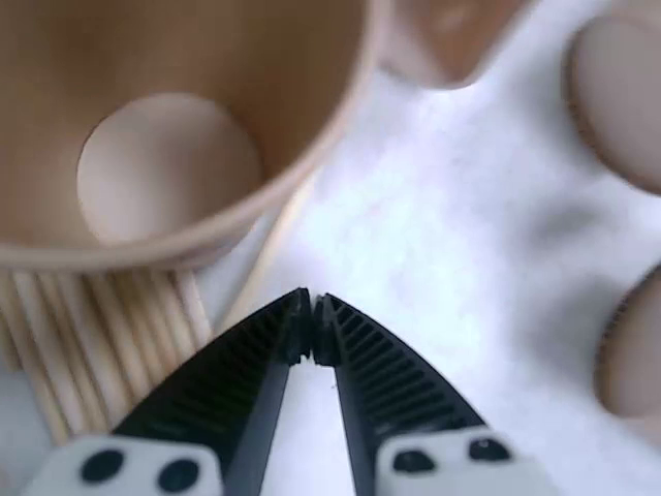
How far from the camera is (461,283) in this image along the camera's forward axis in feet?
0.479

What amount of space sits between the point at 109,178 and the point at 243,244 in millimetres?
44

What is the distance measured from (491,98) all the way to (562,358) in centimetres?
8.5

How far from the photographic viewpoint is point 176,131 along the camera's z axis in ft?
0.470

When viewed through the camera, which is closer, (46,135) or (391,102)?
(46,135)

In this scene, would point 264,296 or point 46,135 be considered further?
point 264,296

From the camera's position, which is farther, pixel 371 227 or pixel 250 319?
pixel 371 227

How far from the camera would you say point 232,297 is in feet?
0.466

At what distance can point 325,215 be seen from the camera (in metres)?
0.146

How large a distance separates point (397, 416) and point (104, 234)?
0.103 meters

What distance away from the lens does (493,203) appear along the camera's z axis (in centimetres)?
14.8

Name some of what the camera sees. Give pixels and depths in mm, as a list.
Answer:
- open cup (165, 134): 143 mm

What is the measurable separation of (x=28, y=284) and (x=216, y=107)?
0.077 metres

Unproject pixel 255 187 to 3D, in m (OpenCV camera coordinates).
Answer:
(-0.026, -0.019, 0.143)

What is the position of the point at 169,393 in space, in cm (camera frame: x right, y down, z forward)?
(-3.4, 2.9, 9.3)

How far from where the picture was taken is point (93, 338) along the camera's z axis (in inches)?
5.39

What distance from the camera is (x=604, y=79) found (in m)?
0.125

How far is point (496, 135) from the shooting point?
150mm
